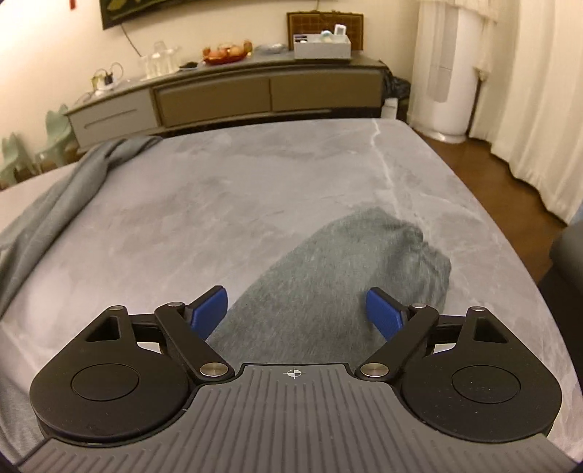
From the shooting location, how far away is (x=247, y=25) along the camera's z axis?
110.7cm

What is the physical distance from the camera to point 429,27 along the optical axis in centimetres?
88.5

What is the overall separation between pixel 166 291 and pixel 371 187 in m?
0.26

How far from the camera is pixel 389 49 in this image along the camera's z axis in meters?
1.21

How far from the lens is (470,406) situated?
4.2cm

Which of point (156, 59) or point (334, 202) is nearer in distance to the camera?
point (334, 202)

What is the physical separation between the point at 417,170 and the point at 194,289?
32.5cm

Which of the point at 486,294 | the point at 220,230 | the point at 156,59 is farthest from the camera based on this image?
the point at 156,59

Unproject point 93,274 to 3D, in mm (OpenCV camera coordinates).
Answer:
(-224, 41, 231)

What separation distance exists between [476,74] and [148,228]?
153.7 cm

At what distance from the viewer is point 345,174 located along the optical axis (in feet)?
1.14

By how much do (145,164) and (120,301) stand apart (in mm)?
280

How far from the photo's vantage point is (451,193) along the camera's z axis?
314 millimetres

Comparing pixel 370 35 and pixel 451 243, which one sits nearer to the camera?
pixel 451 243

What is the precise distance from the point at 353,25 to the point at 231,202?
1425mm

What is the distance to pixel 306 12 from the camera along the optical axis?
1069 mm

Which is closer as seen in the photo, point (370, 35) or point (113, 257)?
point (113, 257)

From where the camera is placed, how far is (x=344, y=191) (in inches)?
12.62

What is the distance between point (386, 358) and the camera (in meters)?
0.06

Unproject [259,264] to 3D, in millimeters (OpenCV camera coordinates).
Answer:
(-34, 24, 242)

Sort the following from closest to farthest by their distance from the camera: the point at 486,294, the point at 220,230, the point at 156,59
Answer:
the point at 486,294 < the point at 220,230 < the point at 156,59

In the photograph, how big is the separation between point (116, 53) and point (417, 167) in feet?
5.75

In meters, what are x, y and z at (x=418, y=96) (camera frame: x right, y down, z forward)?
(0.647, -0.762, 1.216)
